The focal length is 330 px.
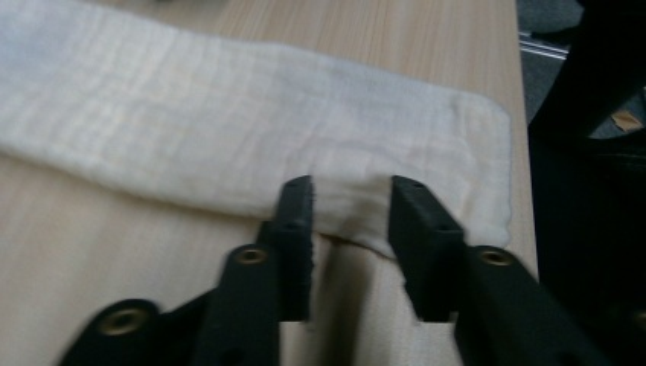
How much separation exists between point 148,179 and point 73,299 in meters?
0.048

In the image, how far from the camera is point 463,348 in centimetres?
6.8

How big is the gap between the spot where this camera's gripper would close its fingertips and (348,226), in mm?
13

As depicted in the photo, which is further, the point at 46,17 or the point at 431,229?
the point at 46,17

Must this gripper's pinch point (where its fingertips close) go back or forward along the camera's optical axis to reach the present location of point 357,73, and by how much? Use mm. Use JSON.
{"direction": "forward", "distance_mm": 35}

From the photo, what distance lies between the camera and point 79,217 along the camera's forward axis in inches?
4.83

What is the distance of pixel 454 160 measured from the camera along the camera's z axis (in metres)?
0.141

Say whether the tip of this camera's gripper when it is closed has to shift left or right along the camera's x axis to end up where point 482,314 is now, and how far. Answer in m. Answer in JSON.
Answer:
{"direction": "right", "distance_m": 0.018}

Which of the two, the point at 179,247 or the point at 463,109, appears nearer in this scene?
the point at 179,247

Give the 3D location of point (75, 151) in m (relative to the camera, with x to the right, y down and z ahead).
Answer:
(-0.100, -0.013, 0.133)

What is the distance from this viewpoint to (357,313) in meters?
0.116

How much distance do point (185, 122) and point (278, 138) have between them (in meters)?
0.044

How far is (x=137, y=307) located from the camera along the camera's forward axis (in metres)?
0.056

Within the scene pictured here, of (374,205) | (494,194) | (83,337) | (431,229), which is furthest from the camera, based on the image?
(494,194)

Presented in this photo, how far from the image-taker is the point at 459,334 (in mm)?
70

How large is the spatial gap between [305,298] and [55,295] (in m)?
0.094

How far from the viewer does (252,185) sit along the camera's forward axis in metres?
0.112

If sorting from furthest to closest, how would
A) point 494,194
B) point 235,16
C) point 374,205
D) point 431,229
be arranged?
point 235,16 → point 494,194 → point 374,205 → point 431,229

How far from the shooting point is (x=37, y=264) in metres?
0.115

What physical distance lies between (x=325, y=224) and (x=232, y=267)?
6.5cm

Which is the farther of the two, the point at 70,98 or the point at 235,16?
the point at 235,16

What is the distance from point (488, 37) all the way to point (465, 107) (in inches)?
2.17

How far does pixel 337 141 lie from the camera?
4.92 inches

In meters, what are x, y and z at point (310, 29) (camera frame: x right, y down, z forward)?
(-0.007, -0.079, 0.170)

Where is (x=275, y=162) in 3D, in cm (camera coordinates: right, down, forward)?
(-1.7, -0.7, 11.8)

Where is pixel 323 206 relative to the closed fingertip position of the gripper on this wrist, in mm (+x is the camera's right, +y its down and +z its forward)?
(-9, 1, 5)

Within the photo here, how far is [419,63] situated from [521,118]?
55 millimetres
